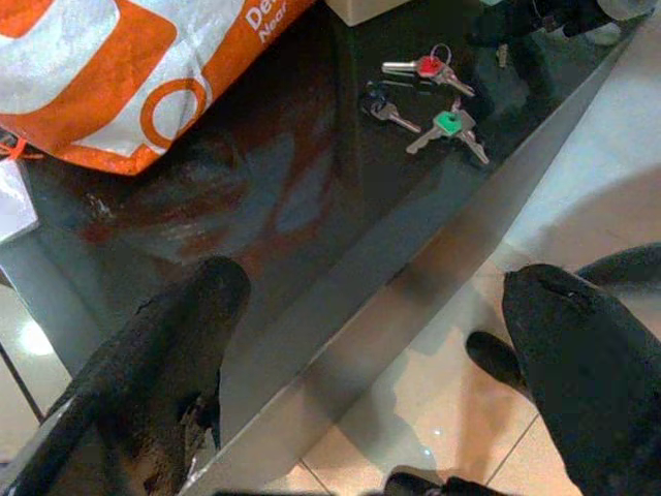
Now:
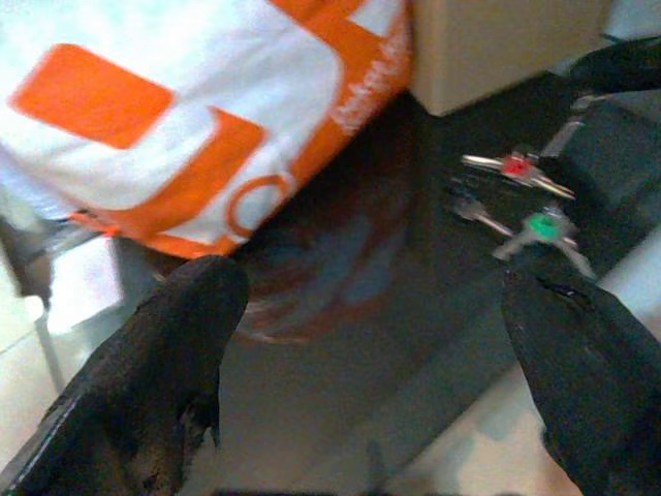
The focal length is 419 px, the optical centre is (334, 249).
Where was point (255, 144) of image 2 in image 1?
[166, 41]
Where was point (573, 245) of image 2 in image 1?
[473, 137]
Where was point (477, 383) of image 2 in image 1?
[395, 262]
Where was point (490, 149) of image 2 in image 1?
[404, 54]
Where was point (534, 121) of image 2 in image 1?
[443, 29]
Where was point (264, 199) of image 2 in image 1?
[183, 106]
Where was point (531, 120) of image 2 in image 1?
[440, 28]
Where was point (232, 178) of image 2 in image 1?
[145, 79]
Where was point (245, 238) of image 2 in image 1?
[166, 148]
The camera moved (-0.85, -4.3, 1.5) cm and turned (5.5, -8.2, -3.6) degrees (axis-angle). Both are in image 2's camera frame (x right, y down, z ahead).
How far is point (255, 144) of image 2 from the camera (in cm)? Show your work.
In image 1: (166, 41)
Lens distortion: small
Corrected for the turn = (166, 41) rotated by (-5.5, 8.2, 3.6) degrees = (248, 89)
Parallax in y = 89 - 144 = -55 px
Pixels from centre = 89 - 249 = -160 px
Depth = (focal length * move down - pixels from centre * move ahead) / parallax = (419 * (-4.3) - (-160) * 1.5) / (-55) = (-1801.7 - (-240)) / (-55) = -1561.7 / (-55) = 28.4 cm
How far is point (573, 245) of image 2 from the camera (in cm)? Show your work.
In image 1: (473, 137)
Lens distortion: small
Corrected for the turn = (473, 137) rotated by (-5.5, 8.2, 3.6) degrees = (546, 185)
Parallax in y = 185 - 245 = -60 px
Pixels from centre = 185 - 249 = -64 px
Depth = (focal length * move down - pixels from centre * move ahead) / parallax = (419 * (-4.3) - (-64) * 1.5) / (-60) = (-1801.7 - (-96)) / (-60) = -1705.7 / (-60) = 28.4 cm
